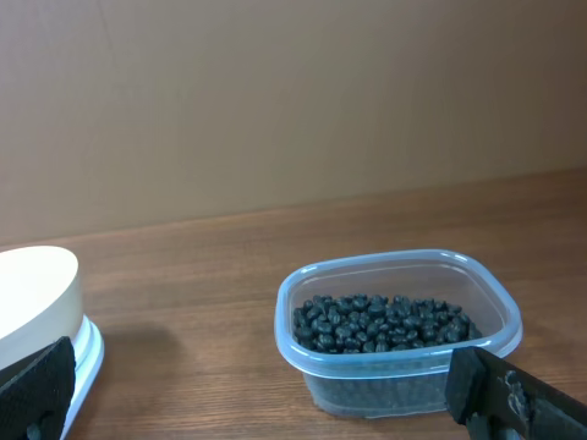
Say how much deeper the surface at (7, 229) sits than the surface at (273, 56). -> Looks like 10.3 centimetres.
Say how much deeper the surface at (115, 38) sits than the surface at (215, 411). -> Looks like 21.6 centimetres.
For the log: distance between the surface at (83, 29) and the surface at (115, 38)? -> ~4.3 centimetres
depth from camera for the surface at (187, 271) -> 49.3 centimetres.
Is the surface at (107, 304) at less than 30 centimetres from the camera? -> No
